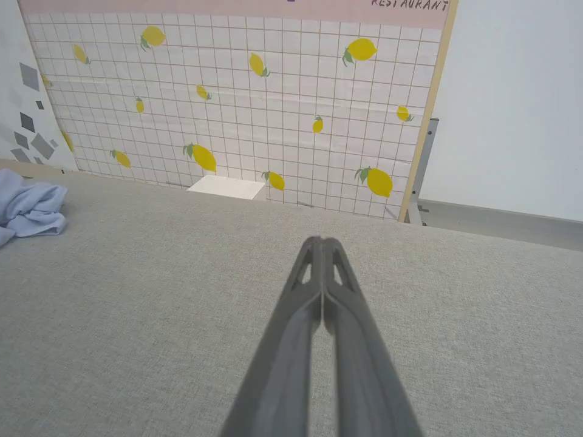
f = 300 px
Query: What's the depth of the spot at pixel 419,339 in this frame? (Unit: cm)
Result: 25.4
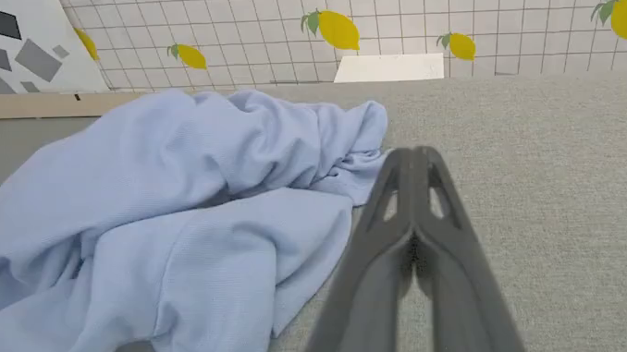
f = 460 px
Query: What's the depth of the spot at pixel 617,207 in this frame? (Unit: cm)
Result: 25.1
